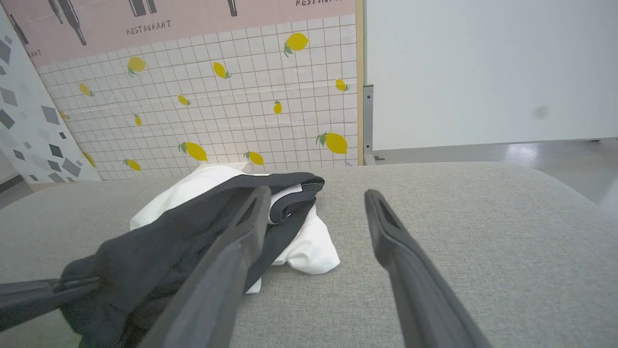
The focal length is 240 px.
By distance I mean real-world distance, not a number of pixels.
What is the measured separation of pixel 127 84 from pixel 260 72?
538 millimetres

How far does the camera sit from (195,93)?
0.886 metres

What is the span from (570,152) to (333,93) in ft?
3.743

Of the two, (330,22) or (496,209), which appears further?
(330,22)

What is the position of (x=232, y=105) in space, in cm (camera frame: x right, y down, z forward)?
(-28.4, -25.8, 89.5)

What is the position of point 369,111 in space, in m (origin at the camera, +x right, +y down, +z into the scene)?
(0.260, -0.262, 1.011)

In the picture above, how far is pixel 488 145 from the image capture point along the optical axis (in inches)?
40.90

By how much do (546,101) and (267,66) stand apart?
110.3 cm

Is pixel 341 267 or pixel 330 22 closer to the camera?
pixel 341 267

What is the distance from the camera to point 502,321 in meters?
0.174

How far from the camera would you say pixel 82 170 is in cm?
115.3

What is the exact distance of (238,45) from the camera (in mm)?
788

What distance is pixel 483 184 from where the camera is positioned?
1.104 ft

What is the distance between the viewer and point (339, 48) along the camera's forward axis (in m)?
0.757

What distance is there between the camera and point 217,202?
0.220 m

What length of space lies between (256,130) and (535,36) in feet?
3.547
